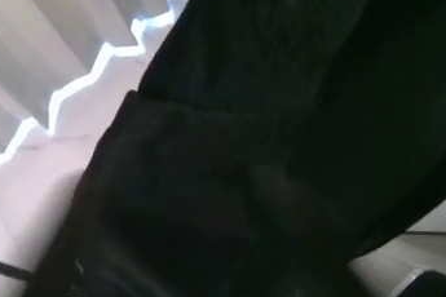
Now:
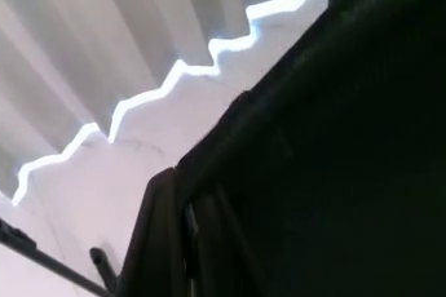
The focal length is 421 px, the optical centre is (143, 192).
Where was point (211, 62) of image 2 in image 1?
[135, 42]
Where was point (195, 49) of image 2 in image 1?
[119, 32]
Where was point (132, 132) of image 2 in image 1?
[71, 121]
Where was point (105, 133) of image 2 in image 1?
[44, 126]
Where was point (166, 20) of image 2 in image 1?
[86, 5]
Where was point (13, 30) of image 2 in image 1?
out of view
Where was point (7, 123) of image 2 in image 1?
out of view
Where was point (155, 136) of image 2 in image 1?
[97, 123]
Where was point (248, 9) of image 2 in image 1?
out of view
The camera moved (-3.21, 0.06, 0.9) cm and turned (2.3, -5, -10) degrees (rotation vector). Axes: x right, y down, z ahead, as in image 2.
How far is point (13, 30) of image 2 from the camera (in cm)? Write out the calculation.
Match in image 1: out of view, so can't triangulate
Estimated depth ≈ 111.6 cm
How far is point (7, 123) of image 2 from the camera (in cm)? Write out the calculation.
Match in image 1: out of view, so can't triangulate
Estimated depth ≈ 133.8 cm
